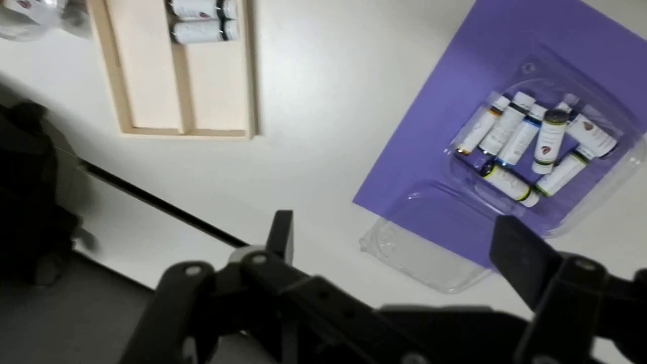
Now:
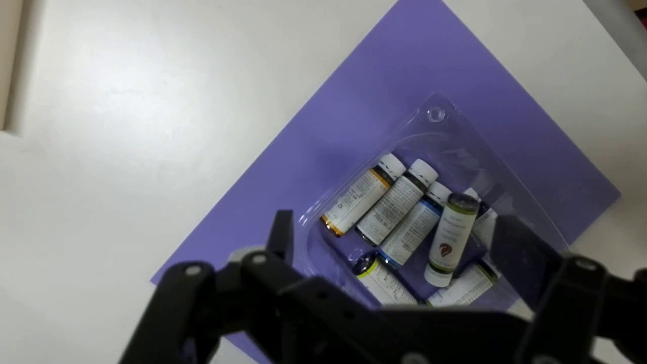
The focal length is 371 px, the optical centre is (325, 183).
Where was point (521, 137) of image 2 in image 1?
[602, 53]
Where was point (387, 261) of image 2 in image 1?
[504, 164]
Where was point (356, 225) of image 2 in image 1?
[478, 146]
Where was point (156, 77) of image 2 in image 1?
[332, 82]
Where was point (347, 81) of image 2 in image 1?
[457, 50]
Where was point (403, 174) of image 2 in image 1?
[508, 105]
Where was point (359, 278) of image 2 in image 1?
[485, 178]
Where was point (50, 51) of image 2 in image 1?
[270, 83]
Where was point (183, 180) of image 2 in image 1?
[360, 140]
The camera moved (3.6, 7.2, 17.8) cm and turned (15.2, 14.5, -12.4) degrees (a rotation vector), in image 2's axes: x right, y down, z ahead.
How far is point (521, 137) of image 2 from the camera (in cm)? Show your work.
In image 1: (602, 53)
Lens distortion: small
Without the rotation = (602, 53) rotated by (-15.2, -14.5, 12.4) degrees = (478, 208)
Parallax in y = 208 − 137 = 71 px
Pixels from centre = 208 − 183 = 25 px
Depth = (focal length × move down − pixels from centre × move ahead) / parallax = (371 × 7.2 − 25 × 17.8) / 71 = (2671.2 − 445) / 71 = 2226.2 / 71 = 31.4 cm
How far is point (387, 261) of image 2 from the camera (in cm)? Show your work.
In image 1: (504, 164)
Lens distortion: small
Without the rotation = (504, 164) rotated by (-15.2, -14.5, 12.4) degrees = (392, 288)
Parallax in y = 288 − 261 = 27 px
Pixels from centre = 288 − 183 = 105 px
Depth = (focal length × move down − pixels from centre × move ahead) / parallax = (371 × 7.2 − 105 × 17.8) / 27 = (2671.2 − 1869) / 27 = 802.2 / 27 = 29.7 cm
